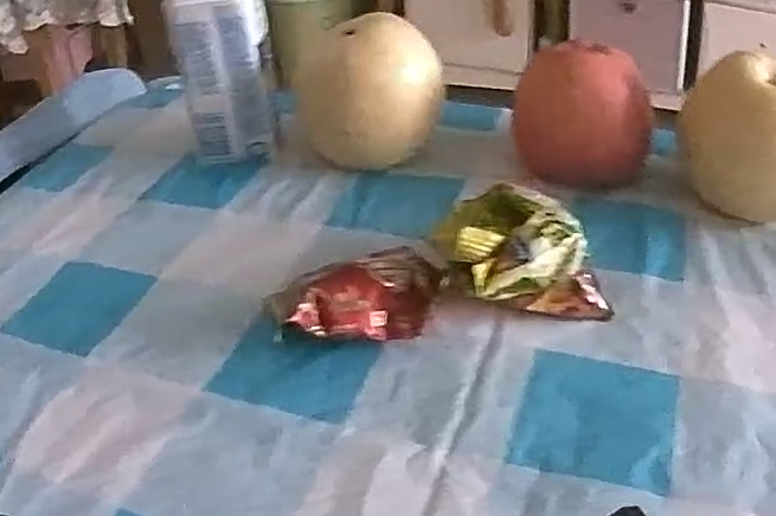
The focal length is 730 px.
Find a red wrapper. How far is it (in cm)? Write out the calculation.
Pixel: (353, 297)
Endpoints: (357, 258), (357, 341)
Size in the image = 341 - 258 = 83 px
Actual size ≈ 3.0 cm
Depth = focal length × actual size / size in the image = 730 × 3.0 / 83 = 26.4 cm
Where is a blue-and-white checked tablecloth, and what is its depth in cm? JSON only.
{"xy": [436, 487], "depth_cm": 21.9}
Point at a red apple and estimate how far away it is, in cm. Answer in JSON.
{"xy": [584, 114], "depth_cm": 31.0}
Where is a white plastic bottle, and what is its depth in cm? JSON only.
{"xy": [217, 60], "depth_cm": 35.8}
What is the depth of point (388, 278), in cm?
26.2
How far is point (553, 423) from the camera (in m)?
0.233
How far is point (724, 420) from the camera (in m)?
0.222
